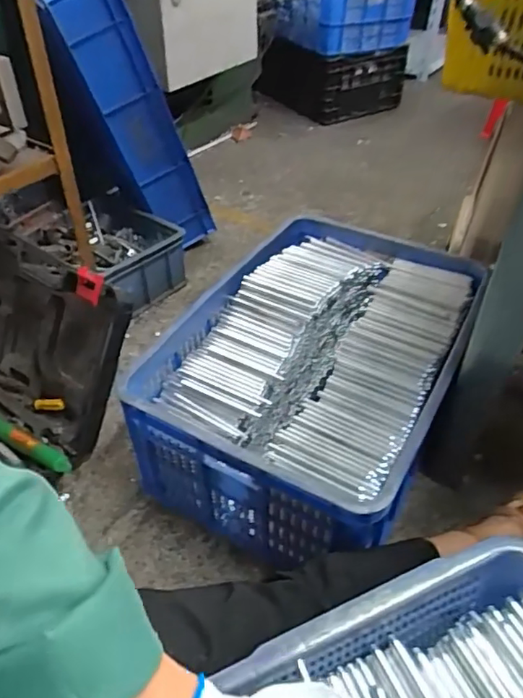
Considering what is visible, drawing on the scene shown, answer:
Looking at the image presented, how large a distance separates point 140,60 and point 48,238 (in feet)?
1.41

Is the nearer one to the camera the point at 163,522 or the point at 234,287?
the point at 163,522

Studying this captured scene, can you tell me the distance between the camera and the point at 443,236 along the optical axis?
165.6 cm

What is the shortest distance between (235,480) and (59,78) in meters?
0.92

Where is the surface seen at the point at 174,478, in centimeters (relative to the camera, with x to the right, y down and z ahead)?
(-13.6, 20.3, 87.4)

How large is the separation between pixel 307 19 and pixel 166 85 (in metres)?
0.78

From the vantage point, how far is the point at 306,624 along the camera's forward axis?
17.43 inches

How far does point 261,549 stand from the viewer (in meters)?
0.85

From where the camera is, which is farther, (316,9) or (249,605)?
(316,9)

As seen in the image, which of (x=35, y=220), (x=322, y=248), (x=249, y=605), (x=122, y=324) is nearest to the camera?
(x=249, y=605)

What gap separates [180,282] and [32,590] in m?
1.10

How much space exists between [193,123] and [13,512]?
6.343ft

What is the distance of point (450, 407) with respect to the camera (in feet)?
3.23

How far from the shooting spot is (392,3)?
2.09 metres

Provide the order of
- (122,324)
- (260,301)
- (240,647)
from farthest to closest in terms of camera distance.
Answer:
(260,301)
(122,324)
(240,647)

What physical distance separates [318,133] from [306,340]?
4.639ft

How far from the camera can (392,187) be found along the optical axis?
1720 mm

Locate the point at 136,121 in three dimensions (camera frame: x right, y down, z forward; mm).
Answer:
(-271, -493, 1210)

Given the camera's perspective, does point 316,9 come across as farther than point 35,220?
Yes

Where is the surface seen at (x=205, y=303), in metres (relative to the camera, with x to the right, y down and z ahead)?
(-0.100, -0.081, 1.001)

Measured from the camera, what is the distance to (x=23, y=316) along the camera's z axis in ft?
3.48

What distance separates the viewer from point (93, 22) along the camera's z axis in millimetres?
1076

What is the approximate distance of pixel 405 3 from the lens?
2.10 m
